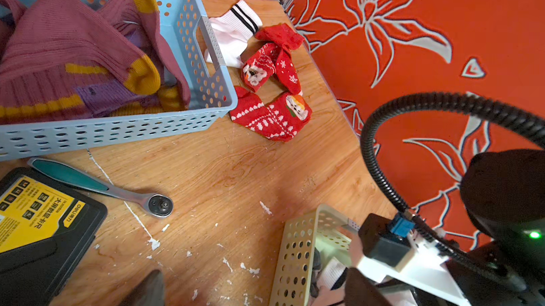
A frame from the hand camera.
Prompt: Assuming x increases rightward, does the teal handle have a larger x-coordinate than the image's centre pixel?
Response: no

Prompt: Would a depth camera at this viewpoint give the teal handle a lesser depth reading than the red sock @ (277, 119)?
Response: yes

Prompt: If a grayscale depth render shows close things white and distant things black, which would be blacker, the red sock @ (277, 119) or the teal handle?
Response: the red sock

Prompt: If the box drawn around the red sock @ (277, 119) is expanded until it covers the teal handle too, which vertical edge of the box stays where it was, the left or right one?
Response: right

